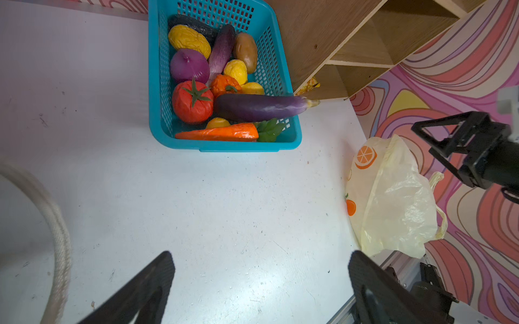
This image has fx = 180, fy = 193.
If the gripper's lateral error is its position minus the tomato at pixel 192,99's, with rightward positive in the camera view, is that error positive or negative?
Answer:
positive
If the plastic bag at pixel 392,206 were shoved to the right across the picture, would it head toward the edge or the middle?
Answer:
the edge
